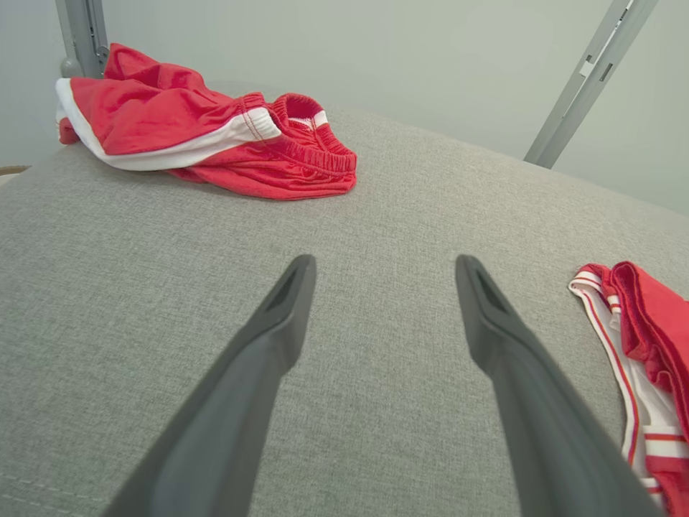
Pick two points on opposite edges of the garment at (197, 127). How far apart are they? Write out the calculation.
True size ≈ 26.1 cm
Endpoints: (56, 88), (354, 172)
Size in the image = sqrt((354 - 56)^2 + (172 - 88)^2) = 310 px
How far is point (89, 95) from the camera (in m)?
0.269
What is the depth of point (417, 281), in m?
0.252
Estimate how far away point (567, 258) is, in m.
0.317
